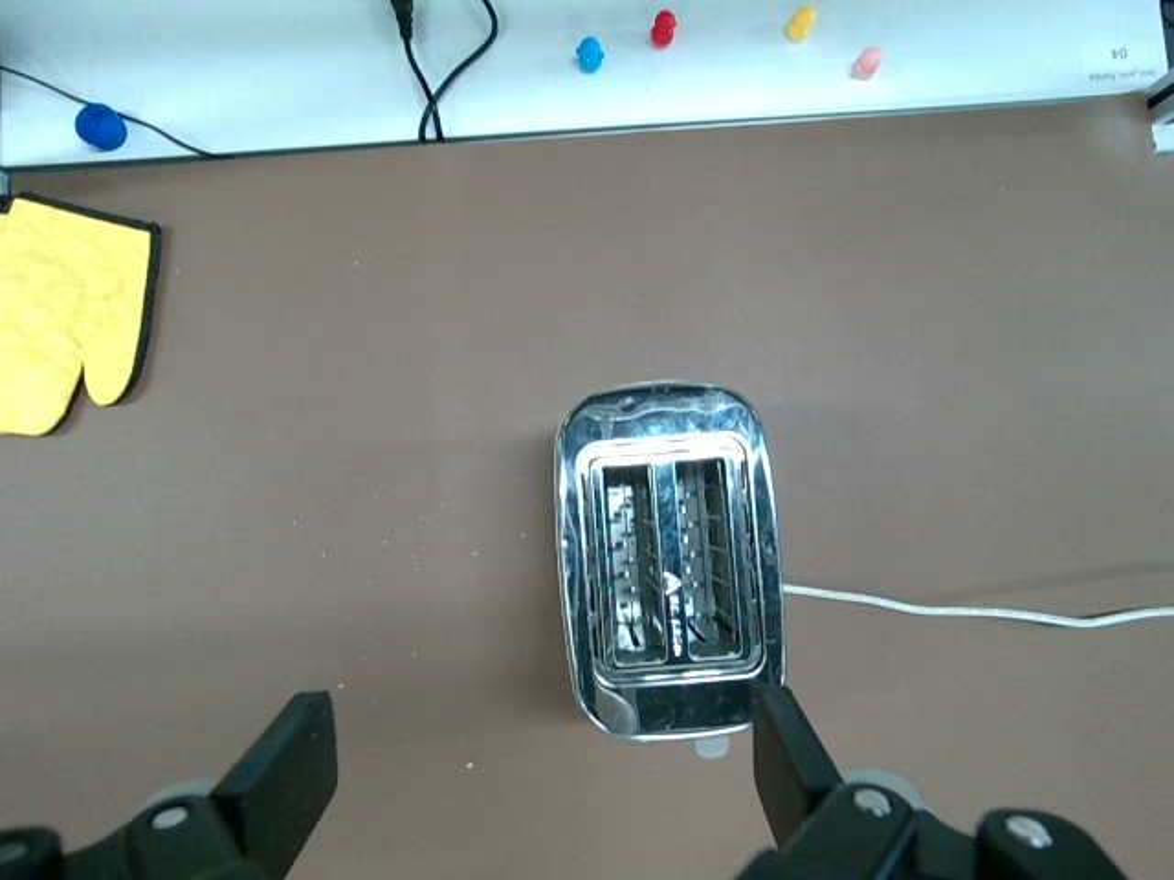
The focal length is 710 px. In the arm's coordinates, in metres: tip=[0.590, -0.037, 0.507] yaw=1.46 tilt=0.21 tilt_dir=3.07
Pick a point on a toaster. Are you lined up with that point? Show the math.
Toaster: at (670, 560)
Spot straight below the gripper: (576, 574)
Error right in the image ≈ 0.064 m
Error up in the image ≈ 0.008 m
Image right, in the arm's axes = (cos(yaw), sin(yaw)) = (cos(1.46), sin(1.46)) = (0.111, 0.994)
Image up, in the arm's axes = (-sin(yaw), cos(yaw)) = (-0.994, 0.111)
Move = error right × image right + error up × image up = 0.064 × (0.111, 0.994) + 0.008 × (-0.994, 0.111) = (-0.001, 0.065) m
New position = tip + move = (0.590, -0.037) + (-0.001, 0.065) = (0.589, 0.028) m
Distance to move = √((-0.001)² + 0.065²) = 0.065 m
Lined up (within 0.02 m)? 0.065 ≥ 0.02, so no
